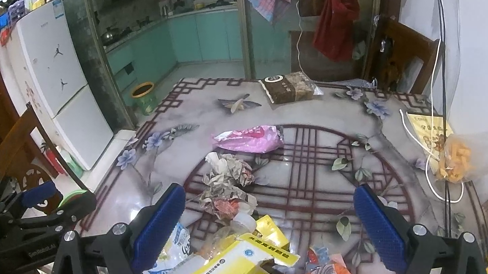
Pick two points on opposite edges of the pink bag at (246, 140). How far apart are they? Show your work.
Real span ≈ 5.0 cm
Opposite edges: (245, 129), (249, 153)
Span in the image = √((249 - 245)² + (153 - 129)²) = 24 px
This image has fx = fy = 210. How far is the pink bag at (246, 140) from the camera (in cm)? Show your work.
Depth = focal length · real span / span in the image = 210 · 5.0 / 24 = 43.8 cm
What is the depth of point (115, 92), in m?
1.435
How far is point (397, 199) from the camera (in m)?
0.317
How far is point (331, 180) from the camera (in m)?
0.367
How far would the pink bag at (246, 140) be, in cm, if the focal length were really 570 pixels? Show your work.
Depth = focal length · real span / span in the image = 570 · 5.0 / 24 = 118.8 cm
